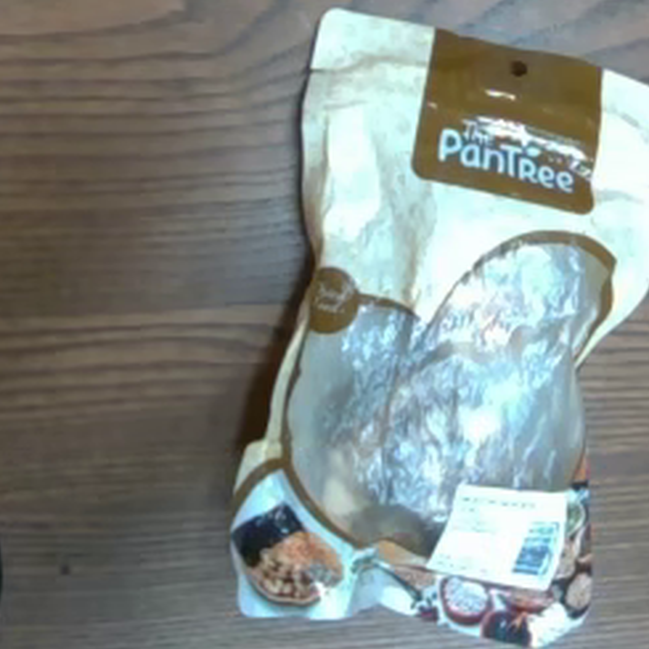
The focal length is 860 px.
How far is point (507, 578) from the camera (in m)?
0.31
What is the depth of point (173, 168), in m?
0.33
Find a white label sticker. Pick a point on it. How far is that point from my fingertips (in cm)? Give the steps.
Where the fingertips would meet: pixel (391, 553), depth ≈ 9.5 cm
White label sticker: pixel (504, 536), depth ≈ 31.0 cm
Forward = object depth − fingertip depth = 31.0 − 9.5 = 21.5 cm
Right of the fingertips ≈ 3.9 cm
Down from the fingertips ≈ 7.0 cm
Total distance = √(forward² + right² + down²) = √(21.5² + 3.9² + 7.0²) = 22.9 cm
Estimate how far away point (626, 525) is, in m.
0.36
